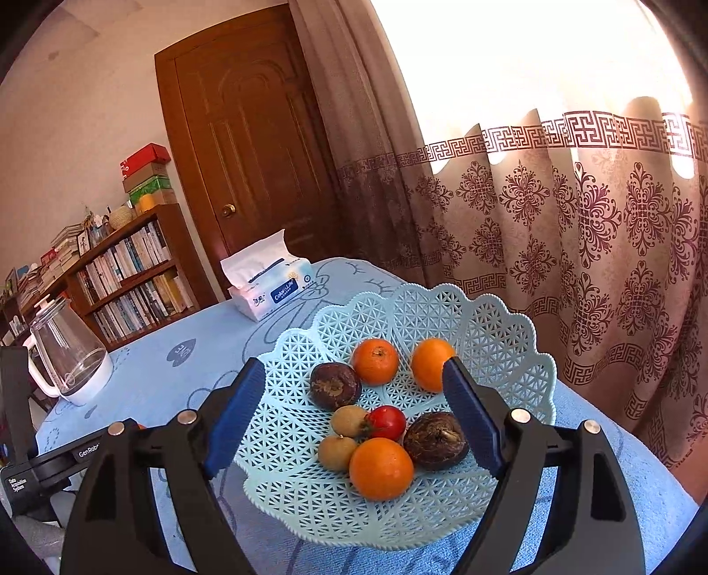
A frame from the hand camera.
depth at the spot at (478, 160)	61.5 cm
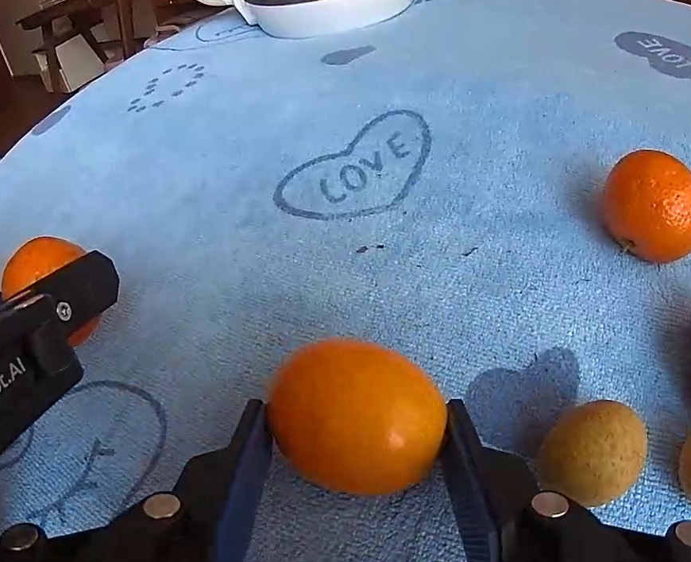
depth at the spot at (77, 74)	254.9 cm
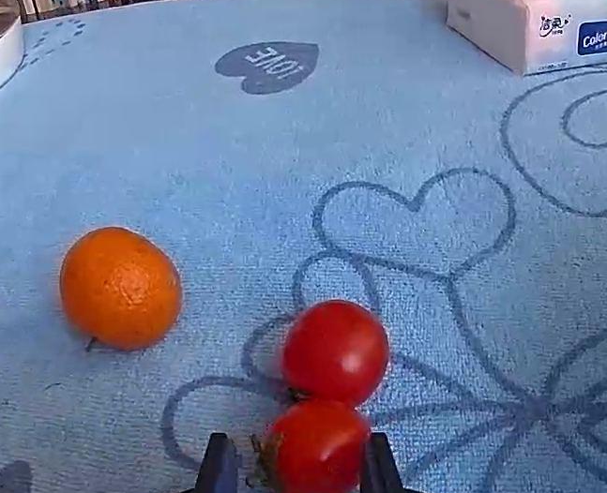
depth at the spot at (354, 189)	22.6 cm
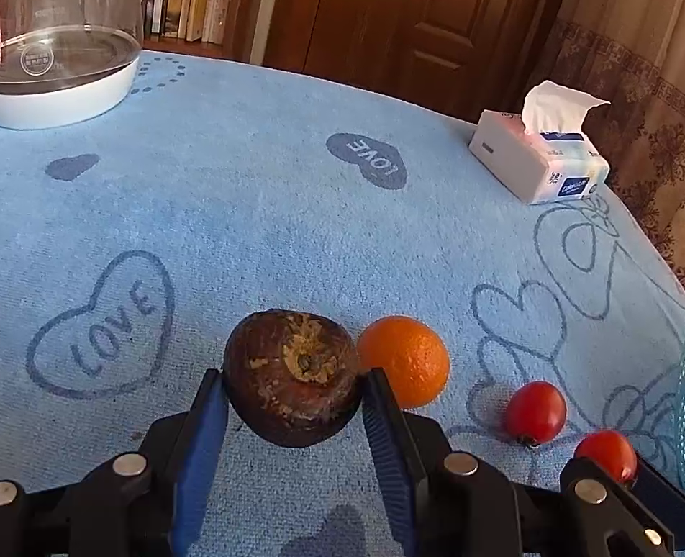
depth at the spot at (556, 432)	17.7 cm
